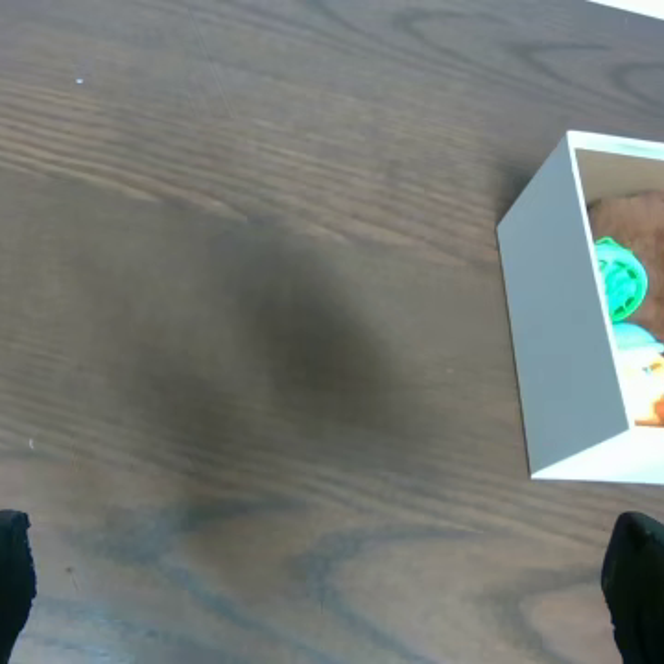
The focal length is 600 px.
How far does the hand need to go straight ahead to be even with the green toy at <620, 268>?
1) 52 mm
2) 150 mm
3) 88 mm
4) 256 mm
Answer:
4
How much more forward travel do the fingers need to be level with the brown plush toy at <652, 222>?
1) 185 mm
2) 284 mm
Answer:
2
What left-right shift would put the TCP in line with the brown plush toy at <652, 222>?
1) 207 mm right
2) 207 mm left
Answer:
1
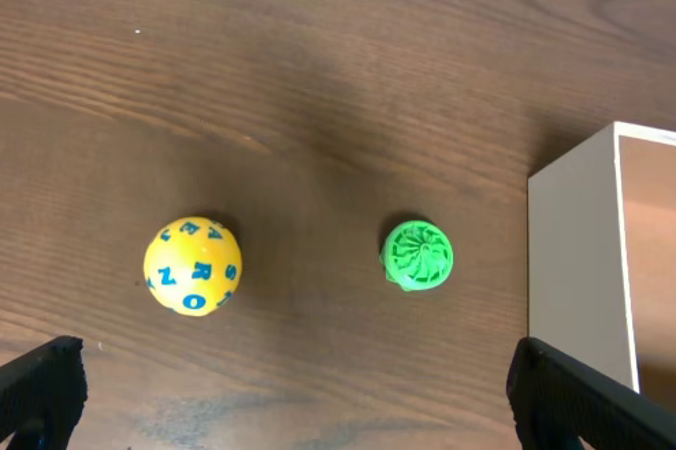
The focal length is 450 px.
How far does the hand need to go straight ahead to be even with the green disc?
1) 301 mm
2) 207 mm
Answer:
2
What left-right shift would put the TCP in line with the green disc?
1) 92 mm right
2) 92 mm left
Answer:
1
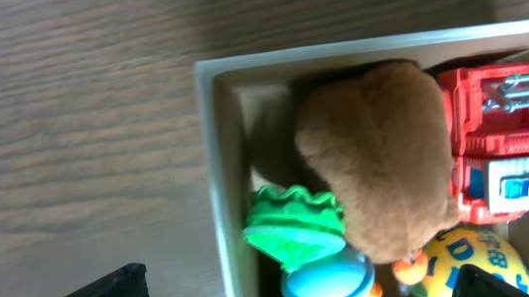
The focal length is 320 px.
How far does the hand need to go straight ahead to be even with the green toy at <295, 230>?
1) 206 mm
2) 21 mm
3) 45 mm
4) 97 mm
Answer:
3
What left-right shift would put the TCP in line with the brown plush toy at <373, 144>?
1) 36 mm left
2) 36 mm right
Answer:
2
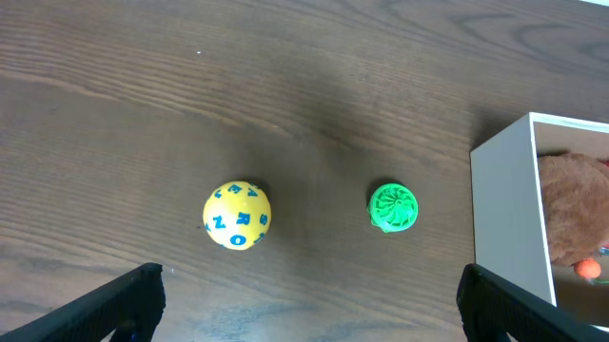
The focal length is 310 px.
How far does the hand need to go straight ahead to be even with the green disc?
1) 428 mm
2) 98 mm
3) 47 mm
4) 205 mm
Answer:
4
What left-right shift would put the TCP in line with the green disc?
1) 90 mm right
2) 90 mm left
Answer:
1
